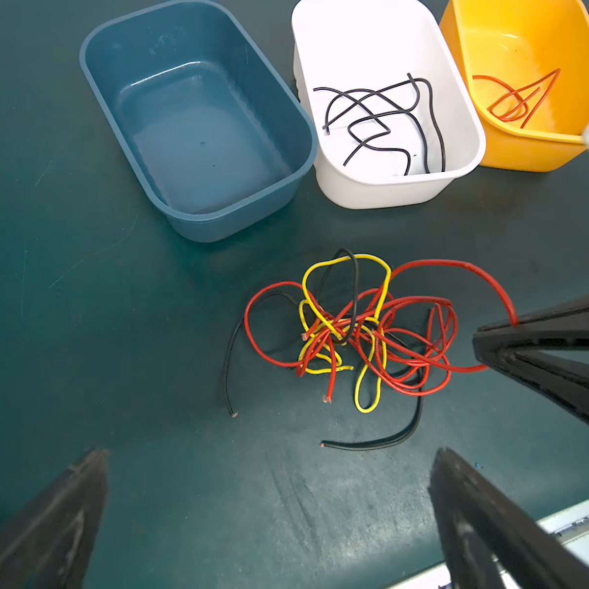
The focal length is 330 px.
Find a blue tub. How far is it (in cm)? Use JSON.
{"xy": [211, 125], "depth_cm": 37.9}
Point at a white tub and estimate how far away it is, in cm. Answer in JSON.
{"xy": [362, 41], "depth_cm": 41.8}
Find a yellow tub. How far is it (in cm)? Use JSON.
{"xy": [513, 40], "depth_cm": 45.7}
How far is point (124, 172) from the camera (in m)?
0.357
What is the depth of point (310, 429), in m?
0.284
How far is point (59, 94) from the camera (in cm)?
38.7
